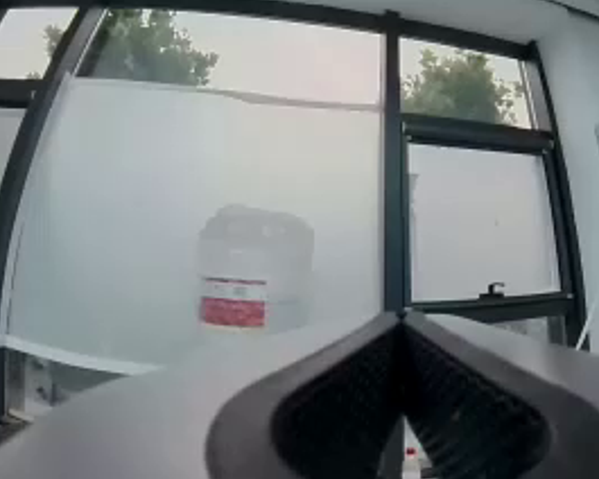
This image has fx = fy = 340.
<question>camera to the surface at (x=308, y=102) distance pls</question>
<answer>roughly 151 centimetres</answer>
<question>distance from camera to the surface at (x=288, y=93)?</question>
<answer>roughly 153 centimetres</answer>
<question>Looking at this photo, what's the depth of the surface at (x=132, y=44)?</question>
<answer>roughly 160 centimetres</answer>
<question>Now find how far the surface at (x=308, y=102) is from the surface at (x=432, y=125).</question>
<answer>roughly 60 centimetres</answer>
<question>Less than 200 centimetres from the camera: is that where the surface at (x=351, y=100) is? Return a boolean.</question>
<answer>true</answer>
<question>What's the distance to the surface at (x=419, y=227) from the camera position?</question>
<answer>roughly 138 centimetres</answer>
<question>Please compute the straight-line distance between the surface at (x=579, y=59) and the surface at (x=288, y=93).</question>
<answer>roughly 154 centimetres</answer>
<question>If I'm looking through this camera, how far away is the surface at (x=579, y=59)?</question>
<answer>roughly 118 centimetres</answer>
